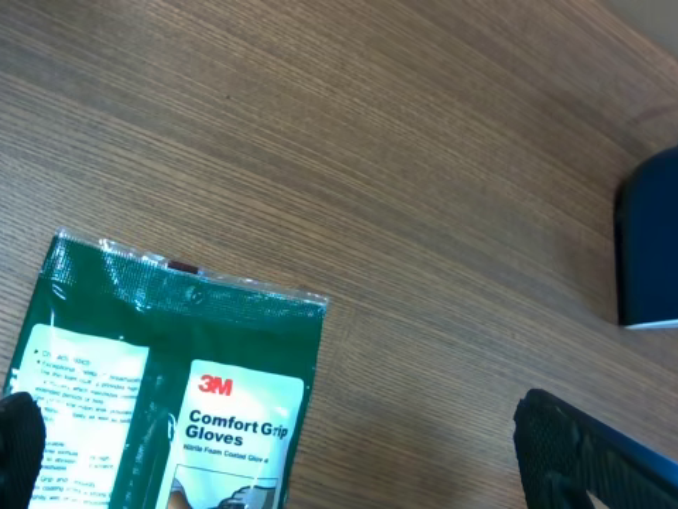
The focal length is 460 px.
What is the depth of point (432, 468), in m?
0.261
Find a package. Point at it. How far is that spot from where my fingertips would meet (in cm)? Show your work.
Where the fingertips would meet: pixel (277, 417), depth ≈ 9.5 cm
Package: pixel (163, 362), depth ≈ 21.1 cm
Forward = object depth - fingertip depth = 21.1 - 9.5 = 11.6 cm
Right of the fingertips ≈ -5.4 cm
Down from the fingertips ≈ 1.6 cm
Straight-line distance = √(forward² + right² + down²) = √(11.6² + (-5.4)² + 1.6²) = 12.9 cm
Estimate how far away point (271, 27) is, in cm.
25.7
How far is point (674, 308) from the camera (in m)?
0.274
